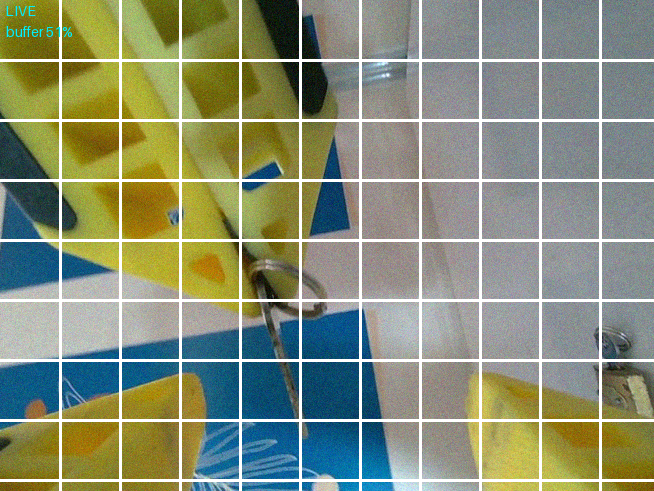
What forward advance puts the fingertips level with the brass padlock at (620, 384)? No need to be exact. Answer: 0.06 m
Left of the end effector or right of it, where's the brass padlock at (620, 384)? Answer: Right
